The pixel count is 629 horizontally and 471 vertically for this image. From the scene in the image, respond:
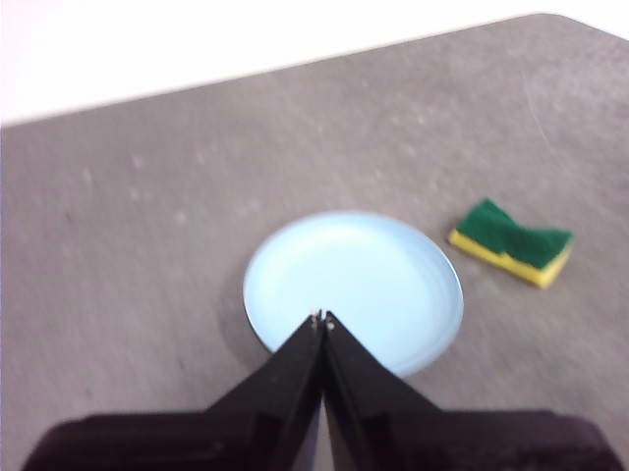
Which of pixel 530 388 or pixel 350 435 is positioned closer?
pixel 350 435

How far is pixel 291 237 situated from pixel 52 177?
342 mm

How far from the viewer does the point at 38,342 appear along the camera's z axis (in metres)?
0.399

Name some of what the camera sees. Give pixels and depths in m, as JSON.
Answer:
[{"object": "plate", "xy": [364, 280], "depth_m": 0.442}, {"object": "cloth", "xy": [513, 240], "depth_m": 0.450}]

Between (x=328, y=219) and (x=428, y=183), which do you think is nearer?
(x=328, y=219)

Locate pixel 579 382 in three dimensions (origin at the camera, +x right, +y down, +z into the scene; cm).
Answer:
(21.3, 12.1, 37.2)

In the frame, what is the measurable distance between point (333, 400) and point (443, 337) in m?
0.308

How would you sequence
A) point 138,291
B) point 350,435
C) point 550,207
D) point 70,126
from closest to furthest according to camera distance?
point 350,435 < point 138,291 < point 550,207 < point 70,126

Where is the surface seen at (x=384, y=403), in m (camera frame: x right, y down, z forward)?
(0.011, 0.030, 0.080)

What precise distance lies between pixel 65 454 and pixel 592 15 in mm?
1207

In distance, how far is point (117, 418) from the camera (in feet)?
0.186

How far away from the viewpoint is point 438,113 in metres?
0.688

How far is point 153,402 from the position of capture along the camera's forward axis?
1.178 ft

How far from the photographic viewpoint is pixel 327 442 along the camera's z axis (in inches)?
13.28

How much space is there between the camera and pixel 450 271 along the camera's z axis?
432 mm

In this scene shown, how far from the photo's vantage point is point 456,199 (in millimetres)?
540

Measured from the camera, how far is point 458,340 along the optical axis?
40.0 centimetres

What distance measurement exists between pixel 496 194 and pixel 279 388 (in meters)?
0.518
